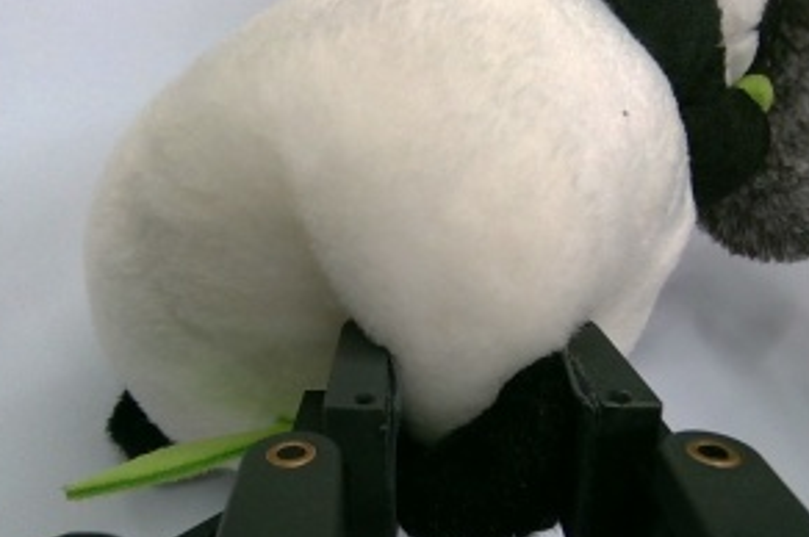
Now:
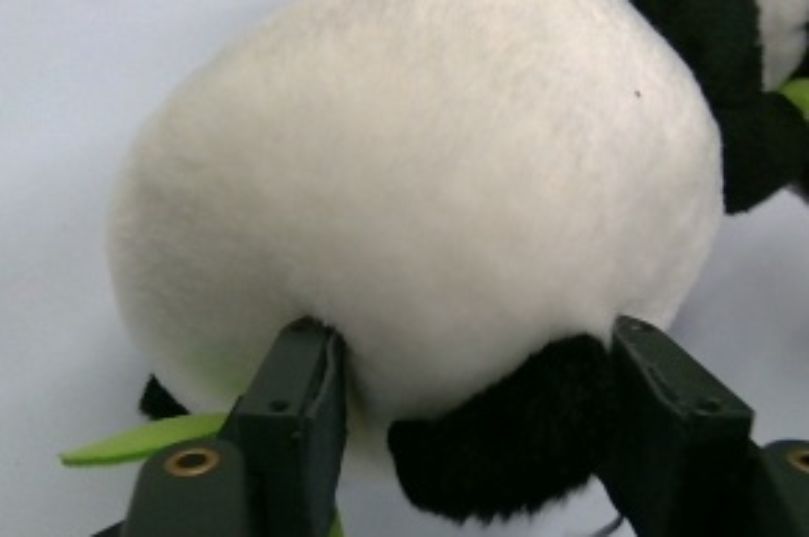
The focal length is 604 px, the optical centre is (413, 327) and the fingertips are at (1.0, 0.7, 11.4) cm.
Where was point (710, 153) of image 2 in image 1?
[680, 171]
